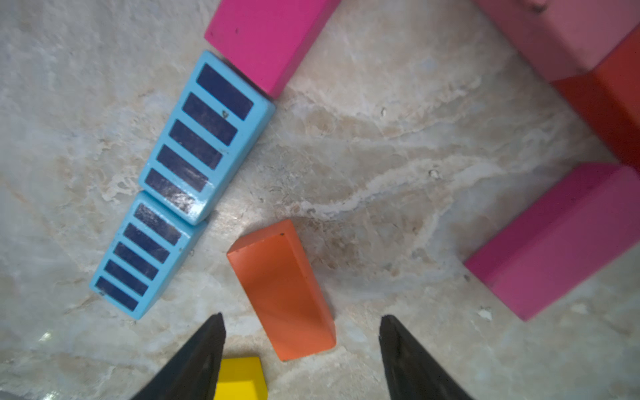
Question: How far laterally do the gripper fingers have to travel to be aligned with the orange block at 267,257 in centimetres?
Answer: left: 1.7 cm

Question: In the wrist-mounted camera's picture, how far above or below the tool's aim does the orange block at 267,257 appear in centimetres?
Answer: up: 2.3 cm

Question: Tell me the sideways offset of the pink block at 514,263 relative to the end effector. [centimetres]
Answer: right: 8.4 cm

Question: Compute the distance along the gripper's forward axis from the finger tips to the orange block at 267,257. [centimetres]
Answer: 1.4 cm

Question: wrist camera vertical offset from the gripper axis to the pink block at 514,263
[centimetres]
Answer: up: 2.6 cm

